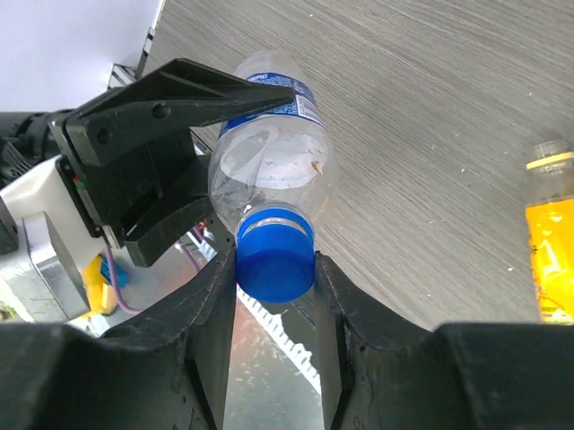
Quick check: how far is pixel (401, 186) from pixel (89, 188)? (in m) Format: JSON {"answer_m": 0.288}
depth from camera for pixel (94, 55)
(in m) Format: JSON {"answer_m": 0.650}
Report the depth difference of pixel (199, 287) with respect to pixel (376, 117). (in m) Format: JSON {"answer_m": -0.292}
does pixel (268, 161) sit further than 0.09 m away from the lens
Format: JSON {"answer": true}
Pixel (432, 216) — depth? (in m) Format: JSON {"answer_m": 0.370}
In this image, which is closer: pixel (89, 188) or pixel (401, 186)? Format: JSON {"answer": "pixel (89, 188)"}
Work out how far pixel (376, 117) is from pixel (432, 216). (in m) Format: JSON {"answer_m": 0.114}
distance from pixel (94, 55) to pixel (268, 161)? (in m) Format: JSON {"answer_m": 0.628}
